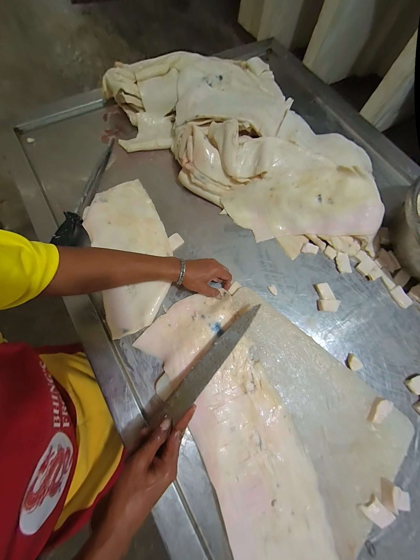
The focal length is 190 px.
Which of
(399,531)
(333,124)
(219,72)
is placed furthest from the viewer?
(333,124)

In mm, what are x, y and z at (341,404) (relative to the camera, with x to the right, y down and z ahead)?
(263, 248, 388)

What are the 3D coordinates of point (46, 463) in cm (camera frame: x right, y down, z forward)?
(-19.7, 22.1, 23.5)

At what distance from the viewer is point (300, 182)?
46.6 centimetres

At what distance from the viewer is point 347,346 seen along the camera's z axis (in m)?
0.438

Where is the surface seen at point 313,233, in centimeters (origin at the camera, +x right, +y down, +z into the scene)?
(26.7, -12.1, 50.2)

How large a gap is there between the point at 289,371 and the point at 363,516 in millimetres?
249

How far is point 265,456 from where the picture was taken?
0.351 meters

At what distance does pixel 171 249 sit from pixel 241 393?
14.02 inches

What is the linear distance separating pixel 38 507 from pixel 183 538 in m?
0.254

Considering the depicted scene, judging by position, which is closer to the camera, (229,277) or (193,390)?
(193,390)

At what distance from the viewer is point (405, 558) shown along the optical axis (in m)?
0.334

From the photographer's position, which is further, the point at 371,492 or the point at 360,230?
the point at 360,230

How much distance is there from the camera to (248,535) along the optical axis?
326 mm

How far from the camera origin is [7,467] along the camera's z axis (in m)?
0.187

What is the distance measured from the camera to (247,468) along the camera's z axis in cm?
34.4

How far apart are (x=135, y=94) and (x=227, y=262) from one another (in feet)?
1.788

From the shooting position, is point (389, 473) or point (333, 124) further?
point (333, 124)

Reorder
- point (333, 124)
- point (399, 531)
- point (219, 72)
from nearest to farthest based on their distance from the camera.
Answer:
point (399, 531) < point (219, 72) < point (333, 124)

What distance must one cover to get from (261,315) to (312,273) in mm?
181

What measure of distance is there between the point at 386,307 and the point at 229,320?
38.3 cm

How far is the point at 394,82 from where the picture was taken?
1.141m

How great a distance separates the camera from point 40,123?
1.914 ft
